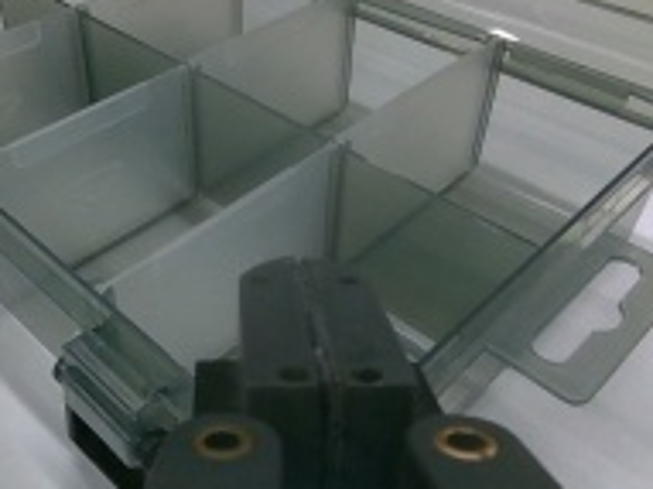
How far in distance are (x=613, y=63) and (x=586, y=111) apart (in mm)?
13

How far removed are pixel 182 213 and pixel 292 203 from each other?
0.183ft

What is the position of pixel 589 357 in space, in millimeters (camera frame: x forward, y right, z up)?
(174, 58, -25)

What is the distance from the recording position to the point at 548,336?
178 mm

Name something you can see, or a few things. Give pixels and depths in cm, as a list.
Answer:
- box (22, 141): 15.3 cm

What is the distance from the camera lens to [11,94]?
199mm

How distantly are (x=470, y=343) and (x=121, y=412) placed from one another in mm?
56

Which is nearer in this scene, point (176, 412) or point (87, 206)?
point (176, 412)

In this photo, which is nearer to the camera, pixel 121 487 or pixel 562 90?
pixel 121 487

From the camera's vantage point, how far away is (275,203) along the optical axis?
0.15 metres

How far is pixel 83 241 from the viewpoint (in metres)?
0.18

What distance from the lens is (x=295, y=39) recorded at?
0.21 meters

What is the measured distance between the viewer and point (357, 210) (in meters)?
0.16

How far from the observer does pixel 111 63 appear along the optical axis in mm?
202

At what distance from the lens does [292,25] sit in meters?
0.21

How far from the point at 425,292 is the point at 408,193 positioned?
0.02 meters

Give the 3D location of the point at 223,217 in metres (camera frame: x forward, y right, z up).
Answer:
(0.139, -0.020, 0.005)

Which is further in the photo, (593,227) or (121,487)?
(593,227)
